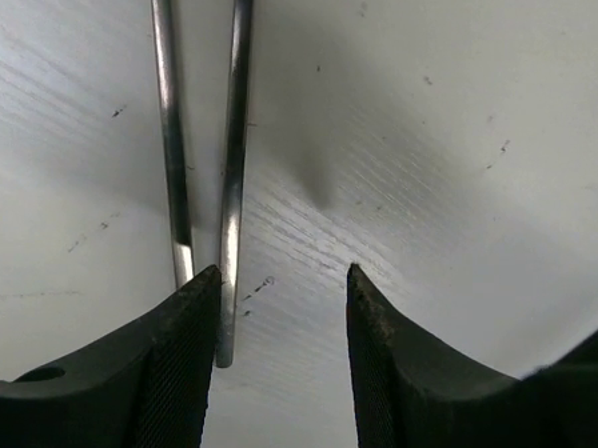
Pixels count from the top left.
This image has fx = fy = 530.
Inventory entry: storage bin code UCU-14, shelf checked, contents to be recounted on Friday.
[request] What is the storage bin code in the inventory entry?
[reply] The storage bin code is UCU-14.
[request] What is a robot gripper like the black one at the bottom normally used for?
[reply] Picking up and moving objects
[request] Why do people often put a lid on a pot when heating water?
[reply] A lid keeps heat and steam in, so the water boils sooner.
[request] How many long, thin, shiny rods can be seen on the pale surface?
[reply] Two rods
[request] Between the white table located at (502, 63) and the point at (587, 258), which is further from where the shot was taken?
[reply] the point at (587, 258)
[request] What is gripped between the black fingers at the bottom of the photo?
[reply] Nothing is gripped between them; the fingers are apart with only the pale surface showing in the gap.
